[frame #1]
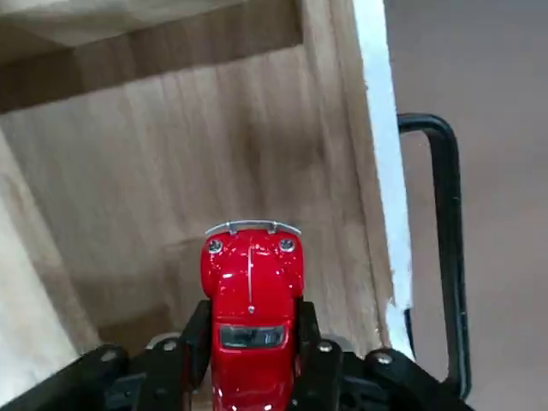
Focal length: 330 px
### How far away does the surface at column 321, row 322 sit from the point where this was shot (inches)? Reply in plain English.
Relative to the camera, the surface at column 321, row 322 sits at a depth of 8.3 inches.

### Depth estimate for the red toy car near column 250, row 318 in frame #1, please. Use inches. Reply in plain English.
The red toy car near column 250, row 318 in frame #1 has a depth from the camera of 5.0 inches.

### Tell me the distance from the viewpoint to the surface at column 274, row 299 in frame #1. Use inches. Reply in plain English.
Looking through the camera, the surface at column 274, row 299 in frame #1 is about 5.2 inches away.

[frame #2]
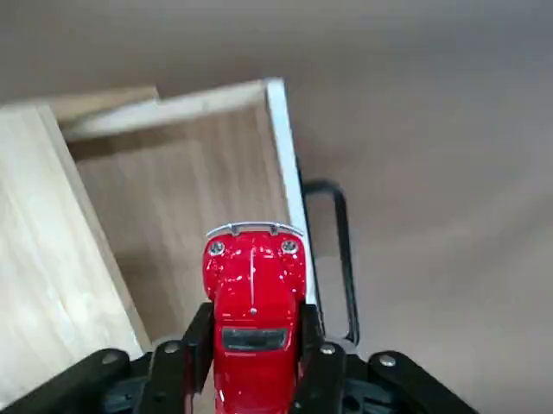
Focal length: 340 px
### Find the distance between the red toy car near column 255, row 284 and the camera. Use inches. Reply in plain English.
The red toy car near column 255, row 284 lies at roughly 5.4 inches from the camera.

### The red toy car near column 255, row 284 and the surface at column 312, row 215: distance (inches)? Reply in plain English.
The Euclidean distance from the red toy car near column 255, row 284 to the surface at column 312, row 215 measures 11.1 inches.

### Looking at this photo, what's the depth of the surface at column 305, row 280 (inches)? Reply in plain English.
The depth at the surface at column 305, row 280 is 5.6 inches.

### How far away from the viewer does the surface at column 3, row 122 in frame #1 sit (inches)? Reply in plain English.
The surface at column 3, row 122 in frame #1 has a depth from the camera of 6.7 inches.

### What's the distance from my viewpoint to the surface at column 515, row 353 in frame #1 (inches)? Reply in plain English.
Along the camera's viewing axis, the surface at column 515, row 353 in frame #1 is 13.7 inches out.

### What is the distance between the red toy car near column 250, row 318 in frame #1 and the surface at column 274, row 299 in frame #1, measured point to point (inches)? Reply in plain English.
A string stretched from the red toy car near column 250, row 318 in frame #1 to the surface at column 274, row 299 in frame #1 would measure 0.5 inches.

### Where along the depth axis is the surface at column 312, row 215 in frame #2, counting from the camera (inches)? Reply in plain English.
The distance between the lens and the surface at column 312, row 215 in frame #2 is 16.3 inches.

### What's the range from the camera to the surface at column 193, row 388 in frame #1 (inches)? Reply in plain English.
The distance from the camera to the surface at column 193, row 388 in frame #1 is 4.7 inches.

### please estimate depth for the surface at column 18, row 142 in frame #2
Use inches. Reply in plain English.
The photo places the surface at column 18, row 142 in frame #2 at a depth of 6.6 inches.

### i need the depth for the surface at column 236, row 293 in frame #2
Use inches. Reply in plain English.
From where the picture was taken, the surface at column 236, row 293 in frame #2 is about 5.3 inches away.

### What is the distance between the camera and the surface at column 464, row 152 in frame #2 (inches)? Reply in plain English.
From the look of it, the surface at column 464, row 152 in frame #2 is 15.5 inches from the camera.

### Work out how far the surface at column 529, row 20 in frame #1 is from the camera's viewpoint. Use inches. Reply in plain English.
The distance between the lens and the surface at column 529, row 20 in frame #1 is 10.1 inches.

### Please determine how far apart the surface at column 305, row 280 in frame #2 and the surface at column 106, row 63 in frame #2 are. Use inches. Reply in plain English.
The 3D distance between the surface at column 305, row 280 in frame #2 and the surface at column 106, row 63 in frame #2 comes to 12.8 inches.

